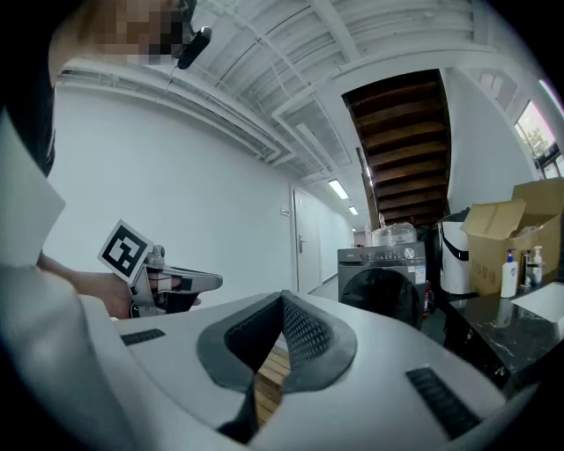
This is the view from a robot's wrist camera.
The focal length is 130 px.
Q1. How far away from the viewer does the washing machine sit? No need to be exact. Tell me briefly.
A1. The washing machine sits about 2 feet away.

Q2. How far from the camera would you say the surface at (251, 143) is? No need to be exact. Tell me briefly.
A2. That's 5 feet.

Q3. What's the camera's distance to the surface at (218, 257)? No need to be exact. Tell me briefly.
A3. Looks like 4 feet.

